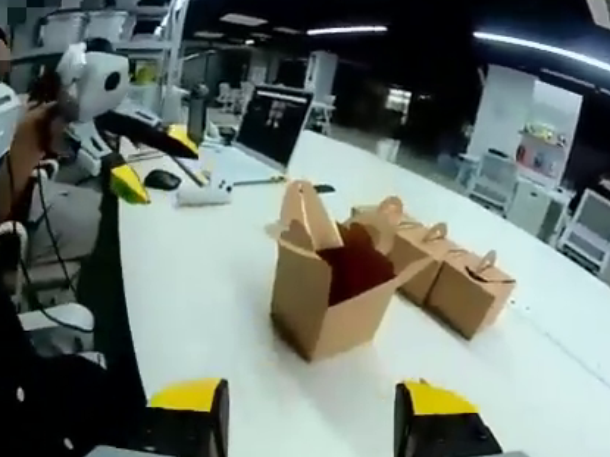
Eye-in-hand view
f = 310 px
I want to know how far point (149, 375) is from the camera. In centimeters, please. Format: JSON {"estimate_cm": 25.6}
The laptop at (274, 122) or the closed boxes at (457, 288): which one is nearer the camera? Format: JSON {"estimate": "closed boxes"}
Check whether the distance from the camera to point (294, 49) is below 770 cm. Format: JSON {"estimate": true}
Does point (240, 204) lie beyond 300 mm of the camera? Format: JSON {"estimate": true}
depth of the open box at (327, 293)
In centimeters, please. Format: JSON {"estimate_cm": 27.1}
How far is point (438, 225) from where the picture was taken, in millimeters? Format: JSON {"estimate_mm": 449}
